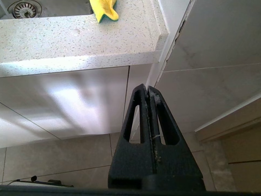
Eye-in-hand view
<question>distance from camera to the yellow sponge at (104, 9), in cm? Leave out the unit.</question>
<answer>33.1</answer>
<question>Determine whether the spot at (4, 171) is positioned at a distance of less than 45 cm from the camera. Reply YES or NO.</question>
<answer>NO.</answer>
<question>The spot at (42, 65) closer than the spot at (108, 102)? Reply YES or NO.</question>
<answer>YES.</answer>
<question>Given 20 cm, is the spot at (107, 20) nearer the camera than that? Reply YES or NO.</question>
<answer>NO.</answer>
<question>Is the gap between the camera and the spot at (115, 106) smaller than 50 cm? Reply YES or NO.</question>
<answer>NO.</answer>
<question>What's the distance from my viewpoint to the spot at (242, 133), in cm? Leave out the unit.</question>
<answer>98.6</answer>
